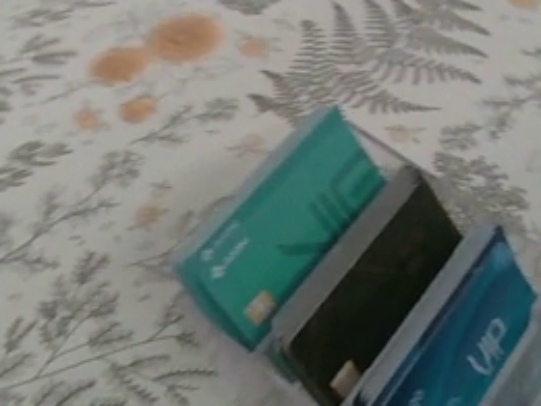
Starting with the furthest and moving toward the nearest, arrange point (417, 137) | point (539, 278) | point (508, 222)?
1. point (417, 137)
2. point (508, 222)
3. point (539, 278)

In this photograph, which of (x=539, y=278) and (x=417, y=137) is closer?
(x=539, y=278)

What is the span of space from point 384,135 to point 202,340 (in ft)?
0.452

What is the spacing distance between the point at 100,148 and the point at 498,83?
0.683ft

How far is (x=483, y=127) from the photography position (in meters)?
0.404

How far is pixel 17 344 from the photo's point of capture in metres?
0.353

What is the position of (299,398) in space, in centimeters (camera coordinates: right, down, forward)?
(0.9, 6.4, 27.4)

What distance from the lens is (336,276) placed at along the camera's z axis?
28.7 cm

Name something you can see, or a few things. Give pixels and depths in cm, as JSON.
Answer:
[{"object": "teal card", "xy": [282, 228], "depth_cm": 29.8}, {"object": "blue card", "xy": [463, 355], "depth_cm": 29.1}, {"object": "black card", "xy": [372, 284], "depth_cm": 29.3}]

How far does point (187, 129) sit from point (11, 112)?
9.9 cm

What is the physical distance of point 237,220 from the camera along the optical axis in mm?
287

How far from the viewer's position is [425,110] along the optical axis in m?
0.413

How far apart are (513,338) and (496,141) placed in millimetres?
123

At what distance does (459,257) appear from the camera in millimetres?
297

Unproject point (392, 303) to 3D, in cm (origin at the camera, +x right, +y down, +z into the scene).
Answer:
(4.4, 3.6, 29.8)

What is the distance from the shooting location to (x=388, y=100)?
420 mm

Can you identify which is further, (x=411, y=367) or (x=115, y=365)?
(x=115, y=365)

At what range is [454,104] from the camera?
0.414m
